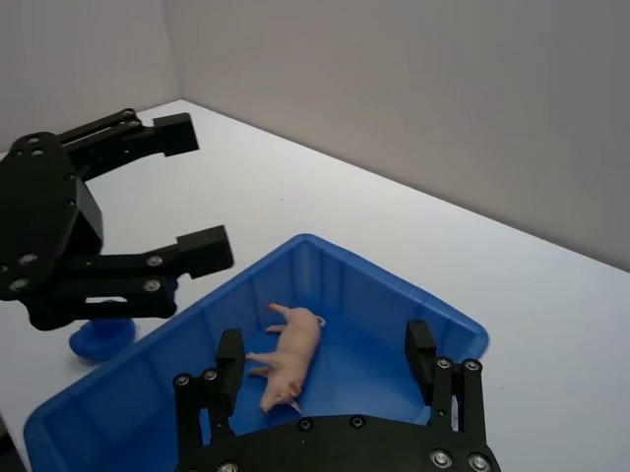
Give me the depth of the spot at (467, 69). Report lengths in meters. Roughly 0.423 metres from the viewpoint.
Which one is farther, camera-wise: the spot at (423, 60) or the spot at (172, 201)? That would be the spot at (172, 201).
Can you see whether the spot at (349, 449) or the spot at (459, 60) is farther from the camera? The spot at (459, 60).
